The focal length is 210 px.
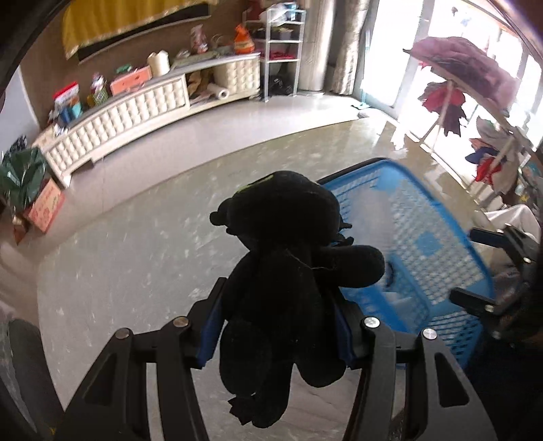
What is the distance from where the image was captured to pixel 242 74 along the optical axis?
124.5 cm

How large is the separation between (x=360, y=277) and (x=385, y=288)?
0.23 meters

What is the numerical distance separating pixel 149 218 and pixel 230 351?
336mm

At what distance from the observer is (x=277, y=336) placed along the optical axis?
0.08m

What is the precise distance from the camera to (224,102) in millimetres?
1361

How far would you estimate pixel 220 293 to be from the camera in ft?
0.32

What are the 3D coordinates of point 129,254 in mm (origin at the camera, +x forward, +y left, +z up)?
(292, 249, -47)

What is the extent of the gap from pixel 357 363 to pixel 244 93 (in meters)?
1.75

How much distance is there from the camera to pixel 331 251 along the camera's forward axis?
0.10 m

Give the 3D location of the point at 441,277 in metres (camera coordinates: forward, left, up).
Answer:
(0.242, -0.261, -0.079)

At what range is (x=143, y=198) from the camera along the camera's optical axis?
0.36m

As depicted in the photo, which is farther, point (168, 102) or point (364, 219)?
point (168, 102)

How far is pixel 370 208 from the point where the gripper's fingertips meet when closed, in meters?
0.17

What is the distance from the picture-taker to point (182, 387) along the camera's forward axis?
43 millimetres

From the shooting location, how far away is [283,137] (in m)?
0.47

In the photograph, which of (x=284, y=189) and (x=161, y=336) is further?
(x=284, y=189)

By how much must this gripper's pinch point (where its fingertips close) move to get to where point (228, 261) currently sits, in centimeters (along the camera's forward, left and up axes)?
(16.9, 6.7, -1.6)

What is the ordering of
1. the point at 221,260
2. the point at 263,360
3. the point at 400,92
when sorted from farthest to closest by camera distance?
1. the point at 400,92
2. the point at 221,260
3. the point at 263,360

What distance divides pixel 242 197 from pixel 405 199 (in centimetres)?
27.0

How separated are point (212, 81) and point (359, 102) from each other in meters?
1.38

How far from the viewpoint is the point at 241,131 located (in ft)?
4.01

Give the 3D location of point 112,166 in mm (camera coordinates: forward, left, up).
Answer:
(1030, 1081, 406)

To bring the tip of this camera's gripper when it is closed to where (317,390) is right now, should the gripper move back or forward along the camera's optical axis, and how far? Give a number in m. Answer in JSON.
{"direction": "forward", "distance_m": 0.069}

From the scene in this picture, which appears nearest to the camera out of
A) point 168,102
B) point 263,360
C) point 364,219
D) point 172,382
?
point 172,382

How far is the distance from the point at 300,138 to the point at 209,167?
0.748 ft

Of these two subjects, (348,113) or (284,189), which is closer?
(284,189)

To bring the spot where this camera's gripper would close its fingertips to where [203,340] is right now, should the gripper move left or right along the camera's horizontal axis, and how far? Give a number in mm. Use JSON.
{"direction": "left", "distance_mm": 27}
